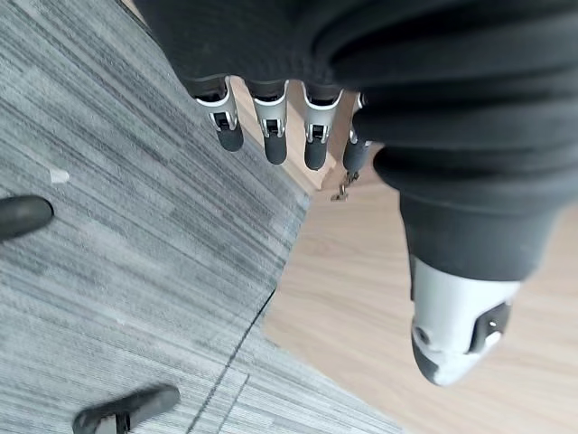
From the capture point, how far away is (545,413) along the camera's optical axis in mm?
314

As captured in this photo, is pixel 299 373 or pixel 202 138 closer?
pixel 202 138

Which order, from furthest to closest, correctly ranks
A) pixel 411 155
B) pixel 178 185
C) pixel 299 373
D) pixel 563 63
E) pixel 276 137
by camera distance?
pixel 299 373 → pixel 178 185 → pixel 276 137 → pixel 411 155 → pixel 563 63

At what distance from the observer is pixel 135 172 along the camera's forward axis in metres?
0.571

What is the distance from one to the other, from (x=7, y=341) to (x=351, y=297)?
604 millimetres

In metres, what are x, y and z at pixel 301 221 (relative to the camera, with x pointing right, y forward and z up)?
(0.016, 0.836, 0.035)

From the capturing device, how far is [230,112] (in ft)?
0.459

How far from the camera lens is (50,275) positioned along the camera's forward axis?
1.638 feet

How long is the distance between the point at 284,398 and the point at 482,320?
898 mm

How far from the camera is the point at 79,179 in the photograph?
0.518 m

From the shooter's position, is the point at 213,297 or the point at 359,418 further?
the point at 359,418

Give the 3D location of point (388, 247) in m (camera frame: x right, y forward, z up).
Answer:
(0.180, 0.548, -0.028)

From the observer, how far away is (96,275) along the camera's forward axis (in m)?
0.540

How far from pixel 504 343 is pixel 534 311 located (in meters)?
0.054

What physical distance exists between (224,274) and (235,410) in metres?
0.364

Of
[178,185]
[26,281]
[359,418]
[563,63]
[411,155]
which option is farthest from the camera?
[359,418]

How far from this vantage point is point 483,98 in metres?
0.046

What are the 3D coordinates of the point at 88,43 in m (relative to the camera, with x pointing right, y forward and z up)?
(-0.378, 0.514, 0.345)

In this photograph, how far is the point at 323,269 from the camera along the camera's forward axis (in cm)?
64.3

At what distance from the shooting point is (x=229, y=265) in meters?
0.705

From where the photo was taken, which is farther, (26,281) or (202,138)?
(202,138)

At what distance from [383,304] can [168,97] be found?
60.3cm

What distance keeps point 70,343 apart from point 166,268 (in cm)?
20.7
